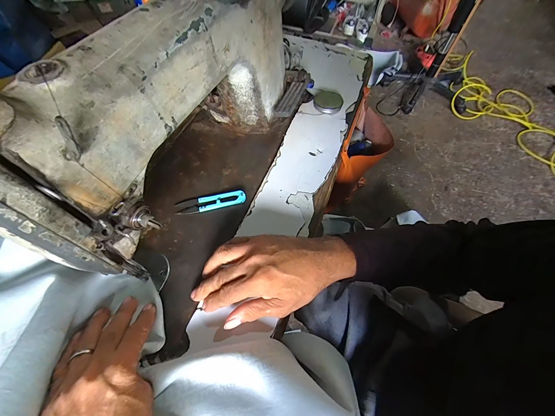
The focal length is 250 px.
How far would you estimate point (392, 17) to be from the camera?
205.2cm

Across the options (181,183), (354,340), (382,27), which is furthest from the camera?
(382,27)

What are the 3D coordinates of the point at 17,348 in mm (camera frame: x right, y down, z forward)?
(-220, 120, 214)

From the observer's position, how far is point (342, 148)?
0.44 m

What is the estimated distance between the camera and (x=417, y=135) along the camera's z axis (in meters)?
1.44

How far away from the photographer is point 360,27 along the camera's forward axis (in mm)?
1903

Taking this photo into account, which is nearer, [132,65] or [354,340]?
[132,65]

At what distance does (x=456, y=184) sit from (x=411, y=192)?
242mm

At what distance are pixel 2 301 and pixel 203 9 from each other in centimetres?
35.4

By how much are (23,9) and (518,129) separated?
2798mm

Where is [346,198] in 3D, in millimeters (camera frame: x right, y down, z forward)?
(339, -45, 1245)

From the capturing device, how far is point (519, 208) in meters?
1.26

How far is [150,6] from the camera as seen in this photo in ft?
0.69

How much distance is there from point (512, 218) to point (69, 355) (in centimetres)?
167.4

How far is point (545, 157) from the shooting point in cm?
139.5

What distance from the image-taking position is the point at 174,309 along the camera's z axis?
30.9cm

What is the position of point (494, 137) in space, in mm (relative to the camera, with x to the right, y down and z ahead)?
(1265, -412, 1476)

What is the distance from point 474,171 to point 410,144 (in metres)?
0.35

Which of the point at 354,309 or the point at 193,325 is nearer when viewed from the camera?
the point at 193,325

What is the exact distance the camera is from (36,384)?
0.21 meters

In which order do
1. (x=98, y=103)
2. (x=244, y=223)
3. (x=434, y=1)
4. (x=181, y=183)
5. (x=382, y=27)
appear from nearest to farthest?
(x=98, y=103) → (x=244, y=223) → (x=181, y=183) → (x=434, y=1) → (x=382, y=27)

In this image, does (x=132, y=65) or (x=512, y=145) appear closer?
(x=132, y=65)

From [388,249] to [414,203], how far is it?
1.07 metres
